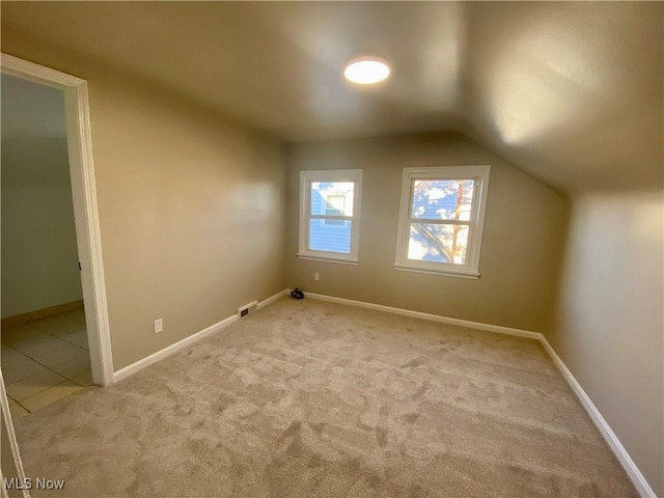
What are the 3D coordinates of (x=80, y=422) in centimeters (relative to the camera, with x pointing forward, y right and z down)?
(174, -158, 109)

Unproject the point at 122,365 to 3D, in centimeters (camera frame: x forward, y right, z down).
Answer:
(221, -166, 93)

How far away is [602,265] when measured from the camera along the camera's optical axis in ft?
6.81

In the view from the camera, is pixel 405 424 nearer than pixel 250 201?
Yes

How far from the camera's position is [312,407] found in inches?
76.5

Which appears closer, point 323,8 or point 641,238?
point 323,8

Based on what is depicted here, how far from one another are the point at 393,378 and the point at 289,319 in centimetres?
154

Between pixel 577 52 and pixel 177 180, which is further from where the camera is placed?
pixel 177 180

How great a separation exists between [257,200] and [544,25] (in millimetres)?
3104

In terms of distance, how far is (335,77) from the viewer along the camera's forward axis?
1.85 m

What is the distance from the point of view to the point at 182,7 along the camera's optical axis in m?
1.24

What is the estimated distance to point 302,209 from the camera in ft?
13.5

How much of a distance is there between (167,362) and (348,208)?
272cm

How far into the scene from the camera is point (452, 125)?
113 inches

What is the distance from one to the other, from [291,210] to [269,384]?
2.58 metres

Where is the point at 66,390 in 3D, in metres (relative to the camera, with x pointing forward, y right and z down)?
(2.04, -1.95, 1.04)

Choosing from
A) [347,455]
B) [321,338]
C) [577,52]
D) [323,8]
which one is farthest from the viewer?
[321,338]

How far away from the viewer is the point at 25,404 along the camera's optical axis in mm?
1887

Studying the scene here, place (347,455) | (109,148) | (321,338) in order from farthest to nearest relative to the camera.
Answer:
(321,338) → (109,148) → (347,455)

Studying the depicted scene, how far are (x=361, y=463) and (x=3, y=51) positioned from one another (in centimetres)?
297

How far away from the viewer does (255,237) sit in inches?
141

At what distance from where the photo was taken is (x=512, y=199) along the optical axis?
3.05 metres

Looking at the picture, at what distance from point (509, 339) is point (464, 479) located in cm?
210
